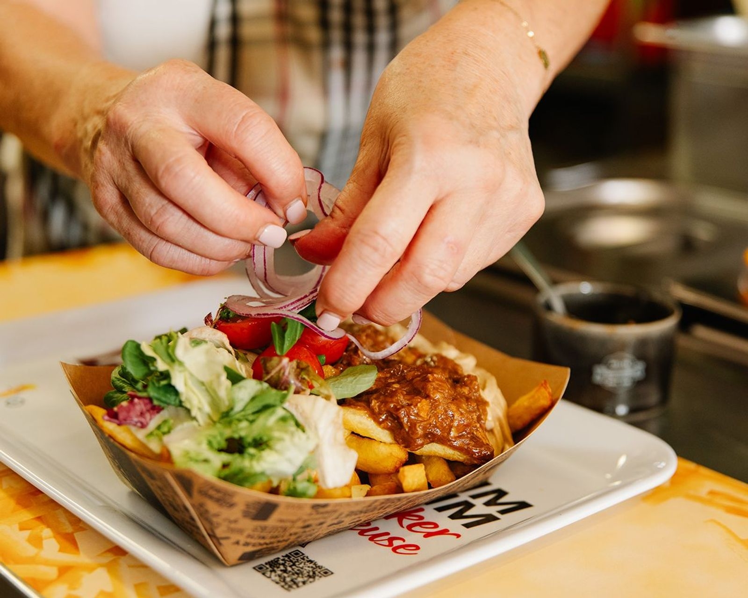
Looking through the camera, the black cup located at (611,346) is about 59 cm away.
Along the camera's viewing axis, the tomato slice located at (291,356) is 50 cm out.
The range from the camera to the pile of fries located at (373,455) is 49 cm.
